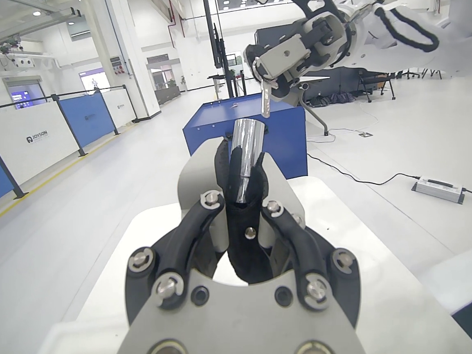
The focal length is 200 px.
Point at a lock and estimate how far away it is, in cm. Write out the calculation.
Pixel: (246, 142)
Opposite edges: (240, 201), (250, 119)
Span in pixels = √((250 - 240)² + (201 - 119)²) = 83 px
Actual span ≈ 5.3 cm
Distance = focal length · actual span / span in pixels = 200 · 5.3 / 83 = 12.8 cm
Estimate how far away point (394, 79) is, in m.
5.164
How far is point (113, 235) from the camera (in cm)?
145.2
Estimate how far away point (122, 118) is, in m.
5.136
